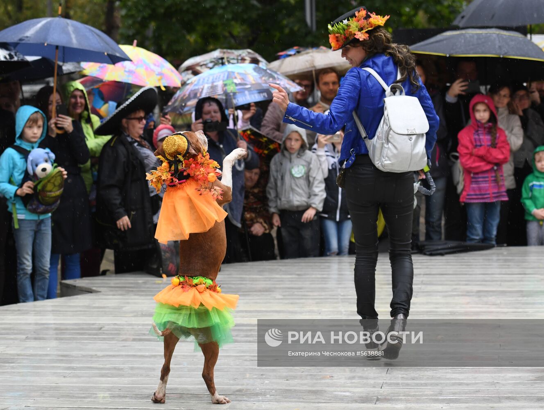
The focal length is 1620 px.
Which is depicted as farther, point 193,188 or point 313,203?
point 313,203

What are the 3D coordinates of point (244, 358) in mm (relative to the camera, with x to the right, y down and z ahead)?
(-172, 969, 10242)

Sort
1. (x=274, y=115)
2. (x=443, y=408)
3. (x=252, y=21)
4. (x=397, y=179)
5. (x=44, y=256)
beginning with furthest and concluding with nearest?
1. (x=252, y=21)
2. (x=274, y=115)
3. (x=44, y=256)
4. (x=397, y=179)
5. (x=443, y=408)

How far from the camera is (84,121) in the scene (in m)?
16.7

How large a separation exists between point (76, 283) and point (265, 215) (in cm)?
302

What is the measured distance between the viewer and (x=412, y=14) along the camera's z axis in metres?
27.9

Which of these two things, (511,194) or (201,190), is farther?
(511,194)

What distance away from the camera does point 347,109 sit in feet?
30.7

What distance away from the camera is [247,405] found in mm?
8422

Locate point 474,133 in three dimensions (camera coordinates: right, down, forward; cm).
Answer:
(227, -81, 1817)

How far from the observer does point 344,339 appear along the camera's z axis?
10.8 meters

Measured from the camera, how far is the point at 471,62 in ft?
61.9

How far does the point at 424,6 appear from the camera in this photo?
27.2 meters

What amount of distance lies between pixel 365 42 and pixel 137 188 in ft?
20.8

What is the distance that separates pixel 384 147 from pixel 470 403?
175 centimetres

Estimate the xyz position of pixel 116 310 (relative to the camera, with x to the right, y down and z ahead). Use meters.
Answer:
(-1.27, 0.86, 13.23)

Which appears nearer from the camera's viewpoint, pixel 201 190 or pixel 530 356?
pixel 201 190

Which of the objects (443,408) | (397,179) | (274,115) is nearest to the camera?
(443,408)

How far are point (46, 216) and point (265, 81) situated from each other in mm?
3135

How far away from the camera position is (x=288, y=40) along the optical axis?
2669cm

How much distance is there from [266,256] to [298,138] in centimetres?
162

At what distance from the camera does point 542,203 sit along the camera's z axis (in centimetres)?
1844

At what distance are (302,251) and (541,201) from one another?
2.79m
